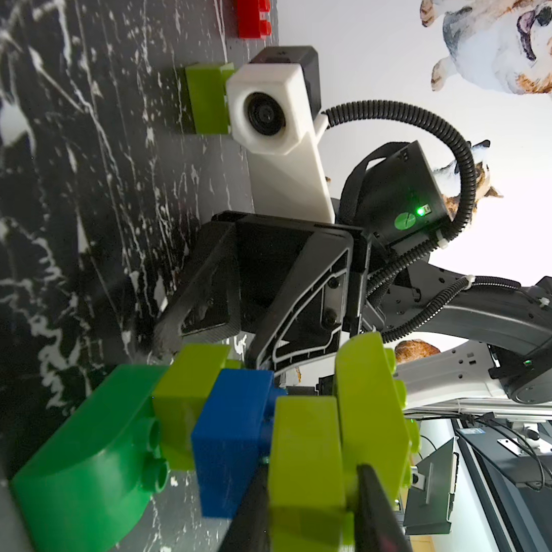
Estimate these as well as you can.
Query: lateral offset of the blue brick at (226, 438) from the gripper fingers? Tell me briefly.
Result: Just about 1.0 inches to the left.
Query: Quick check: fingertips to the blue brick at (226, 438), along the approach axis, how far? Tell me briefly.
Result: About 0.4 inches.
